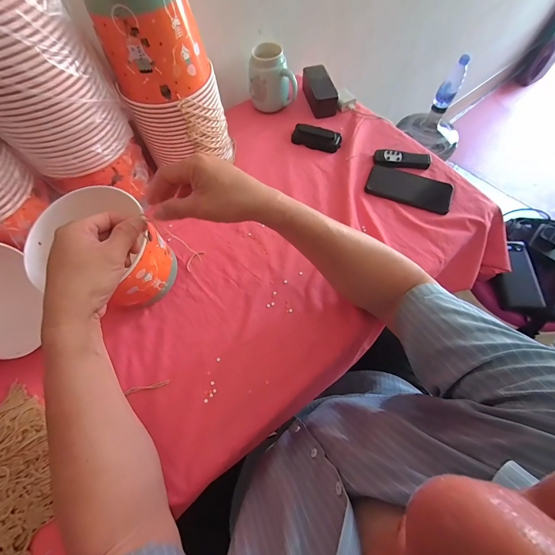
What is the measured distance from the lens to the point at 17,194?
0.400m

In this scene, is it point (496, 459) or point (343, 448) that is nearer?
point (496, 459)

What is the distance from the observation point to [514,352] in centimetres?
25.8

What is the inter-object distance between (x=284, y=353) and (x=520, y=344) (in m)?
0.286

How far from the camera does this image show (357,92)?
5.374 ft

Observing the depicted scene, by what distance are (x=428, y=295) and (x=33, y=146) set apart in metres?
0.560

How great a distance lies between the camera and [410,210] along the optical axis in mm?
554

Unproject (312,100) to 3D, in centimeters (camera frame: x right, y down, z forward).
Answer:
(8.5, -43.0, 68.5)

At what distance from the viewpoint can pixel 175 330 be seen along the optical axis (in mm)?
462

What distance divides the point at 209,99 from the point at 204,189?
0.277 metres

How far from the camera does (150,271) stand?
0.401 meters

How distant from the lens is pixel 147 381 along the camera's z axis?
1.396 ft

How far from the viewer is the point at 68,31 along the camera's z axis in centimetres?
33.4

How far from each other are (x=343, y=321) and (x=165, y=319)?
29.5cm

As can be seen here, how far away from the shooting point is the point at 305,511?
11.64 inches

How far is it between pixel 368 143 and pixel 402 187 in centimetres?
15.2

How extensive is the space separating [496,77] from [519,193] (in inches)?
31.16

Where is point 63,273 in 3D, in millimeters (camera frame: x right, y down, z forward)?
(-212, -4, 280)

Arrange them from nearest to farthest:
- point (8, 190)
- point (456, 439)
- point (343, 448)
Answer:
1. point (456, 439)
2. point (343, 448)
3. point (8, 190)

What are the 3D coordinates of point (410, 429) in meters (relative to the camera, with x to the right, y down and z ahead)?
(0.139, 0.159, 0.295)

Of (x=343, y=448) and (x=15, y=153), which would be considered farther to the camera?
(x=15, y=153)

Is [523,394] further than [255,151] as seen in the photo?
No

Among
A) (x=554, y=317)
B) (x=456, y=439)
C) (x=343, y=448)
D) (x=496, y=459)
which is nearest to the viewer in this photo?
(x=496, y=459)
